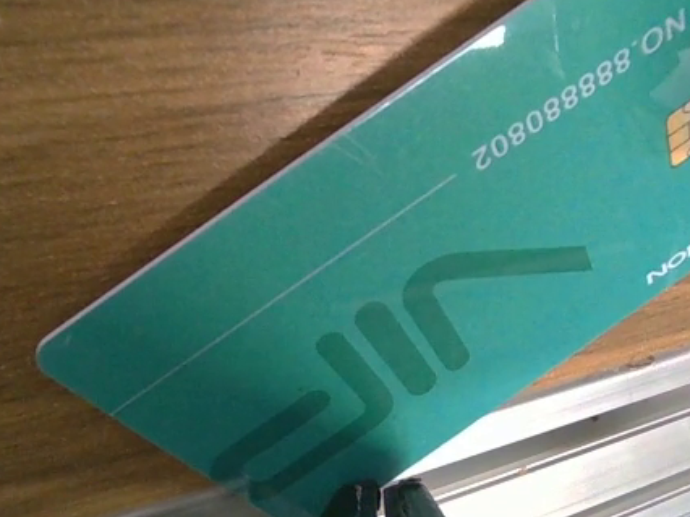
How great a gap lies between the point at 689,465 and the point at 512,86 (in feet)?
0.36

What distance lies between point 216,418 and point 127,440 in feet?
0.03

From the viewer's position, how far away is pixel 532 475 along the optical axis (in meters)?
0.11

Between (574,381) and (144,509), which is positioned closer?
(144,509)

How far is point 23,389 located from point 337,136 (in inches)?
1.59

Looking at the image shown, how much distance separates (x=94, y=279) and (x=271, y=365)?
2.2 cm

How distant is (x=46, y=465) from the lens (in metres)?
0.07

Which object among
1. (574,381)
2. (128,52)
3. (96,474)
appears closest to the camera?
(128,52)

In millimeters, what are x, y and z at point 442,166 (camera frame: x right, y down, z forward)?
(10, -10, 67)

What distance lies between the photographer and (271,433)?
0.08 metres

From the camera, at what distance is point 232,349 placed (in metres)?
0.07

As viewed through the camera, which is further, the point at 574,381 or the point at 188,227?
the point at 574,381

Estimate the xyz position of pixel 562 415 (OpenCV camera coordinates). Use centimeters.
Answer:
(3.7, 2.7, 10.4)

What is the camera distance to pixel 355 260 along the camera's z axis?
69 millimetres

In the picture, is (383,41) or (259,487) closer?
(383,41)

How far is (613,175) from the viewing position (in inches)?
2.98

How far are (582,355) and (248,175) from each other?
6.3cm

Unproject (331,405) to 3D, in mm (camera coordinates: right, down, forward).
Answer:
(-2, 19, 80)

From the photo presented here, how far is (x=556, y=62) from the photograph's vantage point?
0.07m

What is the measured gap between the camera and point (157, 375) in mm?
68

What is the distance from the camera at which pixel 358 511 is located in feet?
0.27

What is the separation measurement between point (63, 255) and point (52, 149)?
0.01 metres

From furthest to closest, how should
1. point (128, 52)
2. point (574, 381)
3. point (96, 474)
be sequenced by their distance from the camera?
point (574, 381), point (96, 474), point (128, 52)
